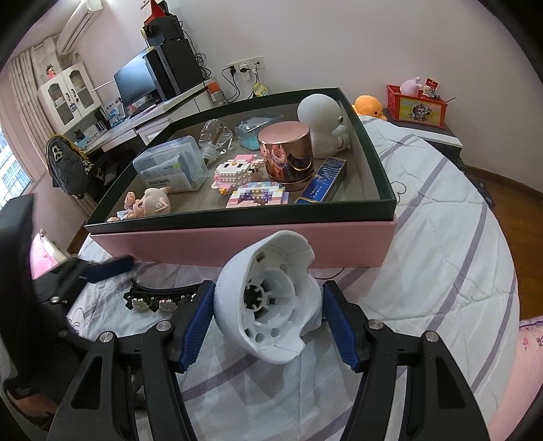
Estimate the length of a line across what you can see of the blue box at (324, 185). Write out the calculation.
True size ≈ 2.2 cm
Edges: (313, 177), (335, 192)
Apparent size = √((335 − 313)² + (192 − 177)²) = 27 px
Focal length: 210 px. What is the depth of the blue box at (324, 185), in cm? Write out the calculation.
Depth = focal length × true size / apparent size = 210 × 2.2 / 27 = 17.1 cm
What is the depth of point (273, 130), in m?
0.169
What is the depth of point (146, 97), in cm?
121.1
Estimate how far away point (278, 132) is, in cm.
16.4
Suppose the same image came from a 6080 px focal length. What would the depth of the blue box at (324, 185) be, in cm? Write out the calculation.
Depth = focal length × true size / apparent size = 6080 × 2.2 / 27 = 495.4 cm
